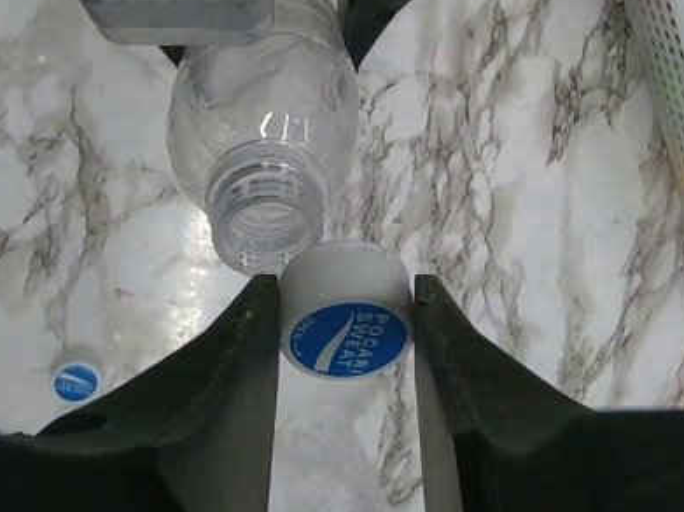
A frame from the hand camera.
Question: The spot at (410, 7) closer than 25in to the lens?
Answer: Yes

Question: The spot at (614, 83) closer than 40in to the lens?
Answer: Yes

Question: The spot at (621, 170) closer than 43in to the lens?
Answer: Yes

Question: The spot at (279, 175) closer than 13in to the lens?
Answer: Yes

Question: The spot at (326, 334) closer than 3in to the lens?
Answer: No

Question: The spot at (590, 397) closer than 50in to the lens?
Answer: Yes

